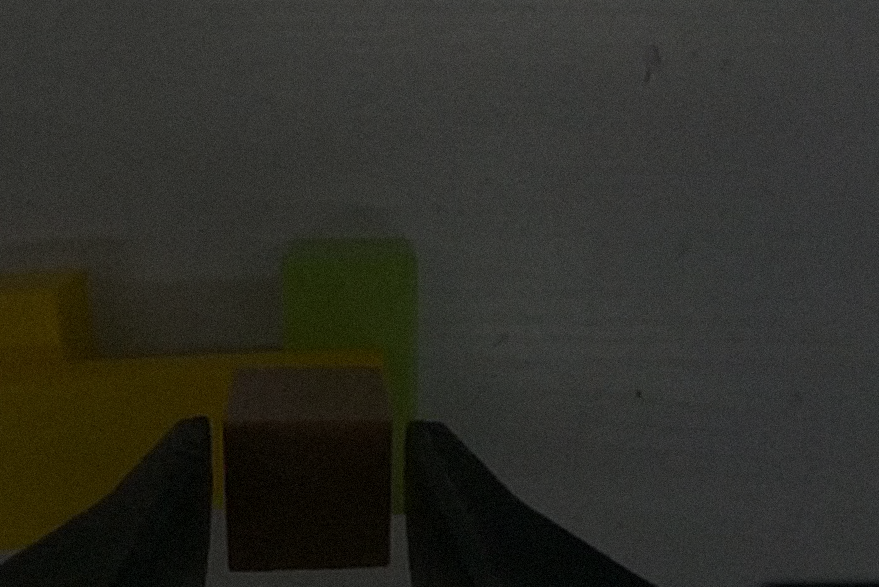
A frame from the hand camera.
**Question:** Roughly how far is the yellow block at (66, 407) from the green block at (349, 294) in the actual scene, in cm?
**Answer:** 5

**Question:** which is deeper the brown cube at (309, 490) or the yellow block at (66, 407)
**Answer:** yellow block

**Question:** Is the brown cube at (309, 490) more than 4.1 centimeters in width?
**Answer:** no

